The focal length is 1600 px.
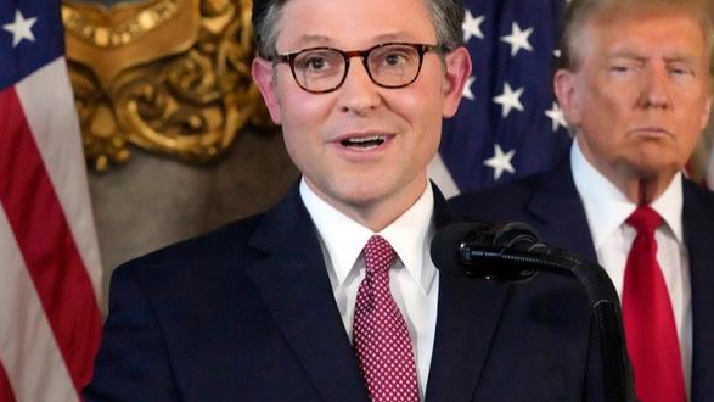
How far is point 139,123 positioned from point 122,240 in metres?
0.29

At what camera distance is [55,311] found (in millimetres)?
3545

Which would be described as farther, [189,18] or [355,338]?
[189,18]

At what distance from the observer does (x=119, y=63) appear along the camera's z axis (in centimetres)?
371

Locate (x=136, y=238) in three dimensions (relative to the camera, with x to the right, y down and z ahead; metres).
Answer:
(-0.52, 0.09, 3.82)

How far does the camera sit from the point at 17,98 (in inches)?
138

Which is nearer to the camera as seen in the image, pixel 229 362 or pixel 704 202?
pixel 229 362

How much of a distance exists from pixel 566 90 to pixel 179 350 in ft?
4.92

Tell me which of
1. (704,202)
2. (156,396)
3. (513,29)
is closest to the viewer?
(156,396)

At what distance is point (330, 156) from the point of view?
215cm

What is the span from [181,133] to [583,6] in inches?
40.9

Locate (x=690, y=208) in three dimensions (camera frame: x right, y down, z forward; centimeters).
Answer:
(67, 2, 324)

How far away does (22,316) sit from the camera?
3.50 m

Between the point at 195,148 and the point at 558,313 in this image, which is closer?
the point at 558,313

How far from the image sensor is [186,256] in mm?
2191

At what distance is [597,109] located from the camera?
326 cm

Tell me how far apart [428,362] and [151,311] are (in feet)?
1.21

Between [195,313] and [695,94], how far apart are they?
1.48 m

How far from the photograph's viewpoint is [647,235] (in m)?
3.15

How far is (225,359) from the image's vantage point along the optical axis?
2.07 metres

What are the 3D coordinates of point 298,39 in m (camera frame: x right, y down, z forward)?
(-0.08, -0.22, 2.17)

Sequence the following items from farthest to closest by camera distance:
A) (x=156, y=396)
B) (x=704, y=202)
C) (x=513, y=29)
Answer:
(x=513, y=29), (x=704, y=202), (x=156, y=396)

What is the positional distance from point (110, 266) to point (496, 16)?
3.64 feet
